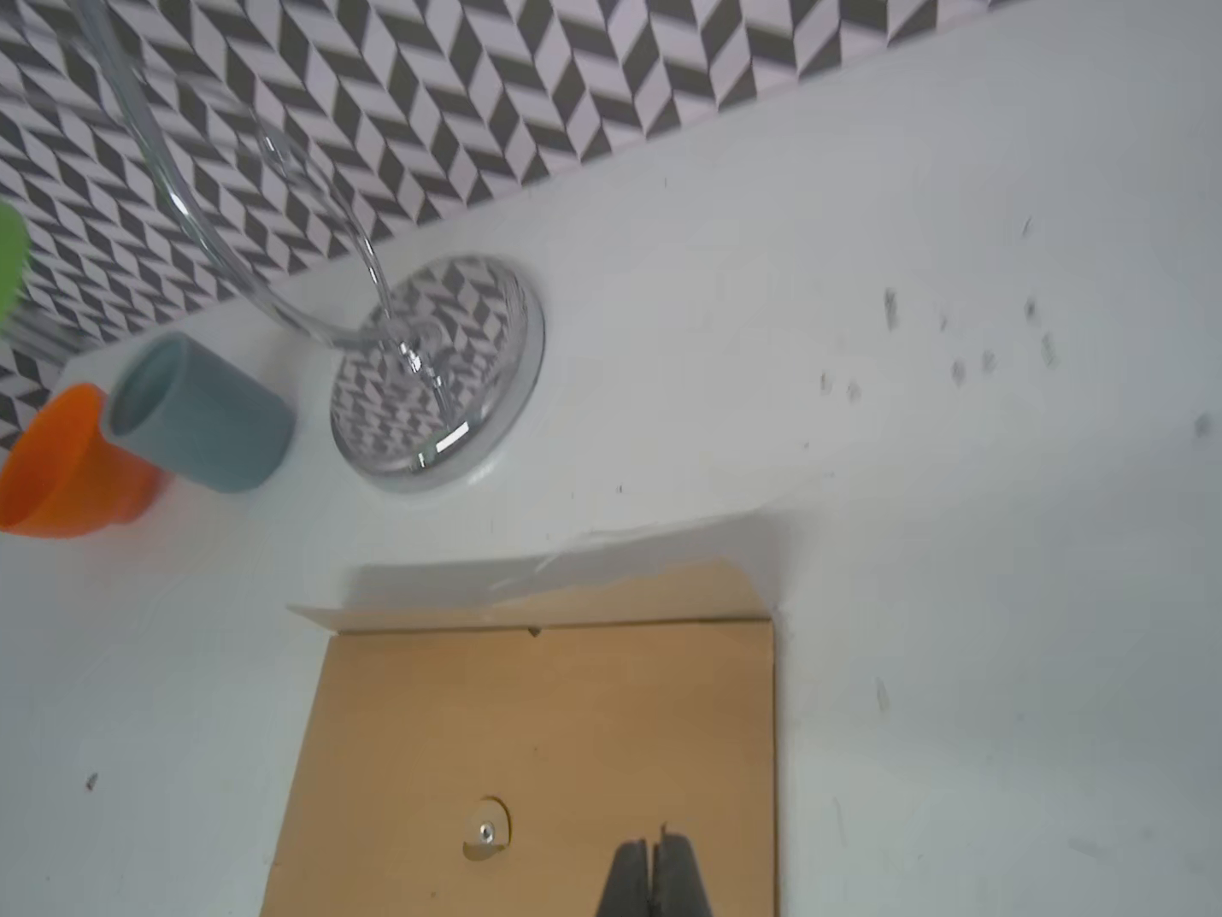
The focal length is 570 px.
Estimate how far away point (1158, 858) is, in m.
0.159
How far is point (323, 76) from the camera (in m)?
0.369
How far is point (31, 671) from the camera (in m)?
0.427
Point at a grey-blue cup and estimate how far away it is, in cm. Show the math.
Pixel: (191, 414)
Opposite edges: (168, 470), (233, 366)
Span in pixels = √((233 - 168)² + (470 - 366)²) = 123 px
Physical span ≈ 7.3 cm
Depth = focal length × physical span / span in pixels = 570 × 7.3 / 123 = 33.8 cm
